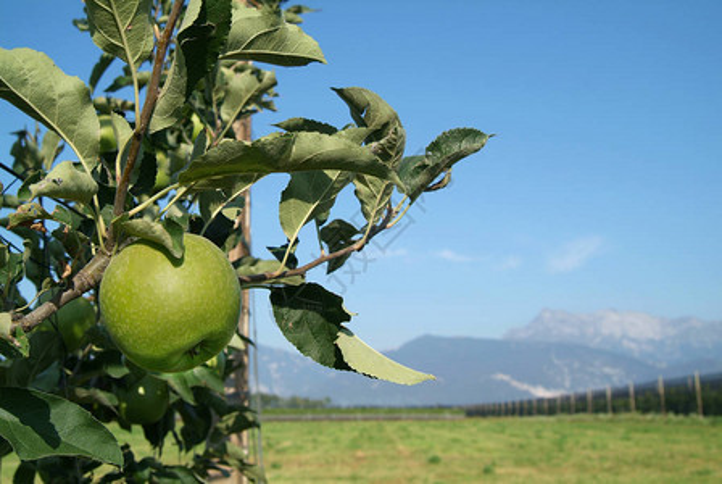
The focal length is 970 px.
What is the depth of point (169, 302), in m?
0.506
